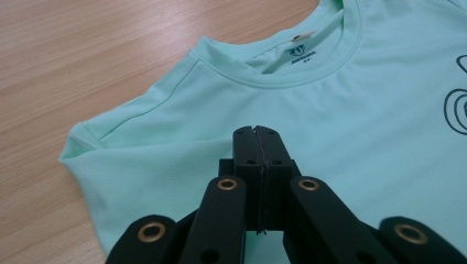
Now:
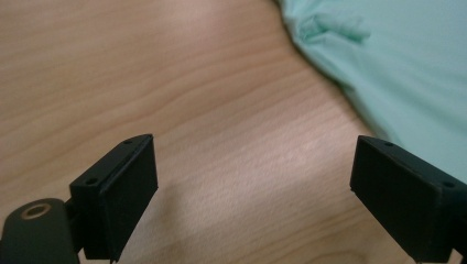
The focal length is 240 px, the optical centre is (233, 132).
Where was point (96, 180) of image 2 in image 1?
on the gripper
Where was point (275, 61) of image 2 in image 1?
out of view
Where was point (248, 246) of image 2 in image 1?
out of view
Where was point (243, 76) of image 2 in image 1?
out of view
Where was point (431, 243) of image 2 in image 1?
on the gripper
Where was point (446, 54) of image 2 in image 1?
out of view
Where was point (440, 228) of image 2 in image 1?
on the gripper
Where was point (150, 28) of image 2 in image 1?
out of view
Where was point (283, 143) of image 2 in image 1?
out of view
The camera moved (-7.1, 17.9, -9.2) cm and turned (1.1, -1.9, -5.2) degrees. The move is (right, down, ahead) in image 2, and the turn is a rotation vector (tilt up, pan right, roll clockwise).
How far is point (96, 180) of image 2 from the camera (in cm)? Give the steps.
Same point in image 1: it moves with the camera, so can't triangulate
Depth by eye ≈ 6.5 cm
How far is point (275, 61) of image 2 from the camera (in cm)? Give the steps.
Same point in image 1: out of view, so can't triangulate
Depth by eye ≈ 15.9 cm
